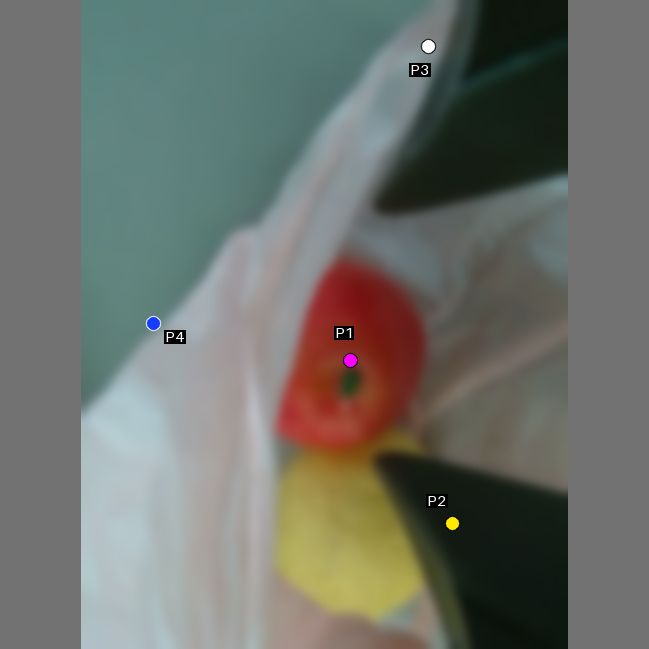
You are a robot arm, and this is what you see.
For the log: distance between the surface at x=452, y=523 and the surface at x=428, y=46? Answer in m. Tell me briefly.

Close to 0.170 metres.

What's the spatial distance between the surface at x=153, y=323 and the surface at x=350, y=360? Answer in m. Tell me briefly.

It's about 0.139 metres.

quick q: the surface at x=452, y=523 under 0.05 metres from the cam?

no

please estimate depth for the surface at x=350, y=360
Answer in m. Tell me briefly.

Maybe 0.145 metres.

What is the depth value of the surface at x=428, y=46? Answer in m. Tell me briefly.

The camera is 0.156 metres from the surface at x=428, y=46.

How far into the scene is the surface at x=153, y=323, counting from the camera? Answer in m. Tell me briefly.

I'd estimate 0.230 metres.

